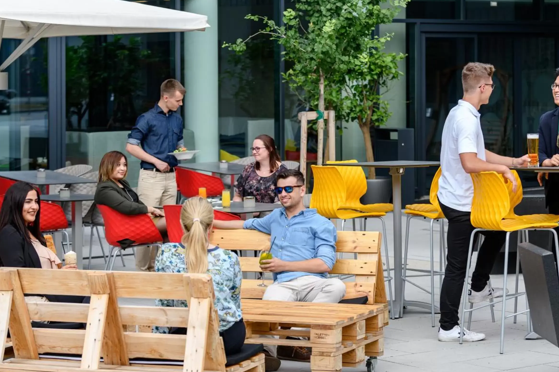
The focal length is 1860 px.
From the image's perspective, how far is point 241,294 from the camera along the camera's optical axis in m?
12.4

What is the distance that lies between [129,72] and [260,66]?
2619mm

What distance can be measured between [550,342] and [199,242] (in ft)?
8.71

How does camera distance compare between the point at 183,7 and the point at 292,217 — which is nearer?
the point at 292,217

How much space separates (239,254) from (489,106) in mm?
16848

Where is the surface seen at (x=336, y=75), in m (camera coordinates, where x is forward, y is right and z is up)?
(22.22, 0.68, 1.33)

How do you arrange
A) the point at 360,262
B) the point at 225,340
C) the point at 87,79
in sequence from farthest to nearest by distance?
the point at 87,79, the point at 360,262, the point at 225,340

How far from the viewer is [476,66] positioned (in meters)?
12.7

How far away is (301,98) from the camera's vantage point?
25576 mm

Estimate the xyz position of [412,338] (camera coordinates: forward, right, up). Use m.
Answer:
(13.20, 0.95, -1.08)

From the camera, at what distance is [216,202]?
15983mm

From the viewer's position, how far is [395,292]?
14336mm

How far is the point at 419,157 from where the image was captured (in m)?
29.4

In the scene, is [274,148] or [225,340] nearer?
[225,340]

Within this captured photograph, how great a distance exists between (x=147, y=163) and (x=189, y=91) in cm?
815

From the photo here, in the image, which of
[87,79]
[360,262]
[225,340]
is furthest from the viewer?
[87,79]

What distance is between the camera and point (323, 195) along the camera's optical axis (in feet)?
51.2

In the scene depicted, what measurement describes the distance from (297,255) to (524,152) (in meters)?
20.7

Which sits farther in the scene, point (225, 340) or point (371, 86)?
point (371, 86)

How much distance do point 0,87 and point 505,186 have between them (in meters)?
4.15

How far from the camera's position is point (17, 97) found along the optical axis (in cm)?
2364

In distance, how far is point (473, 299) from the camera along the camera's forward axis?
13604 millimetres

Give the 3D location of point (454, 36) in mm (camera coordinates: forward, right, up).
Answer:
(30077, 2835, 2423)
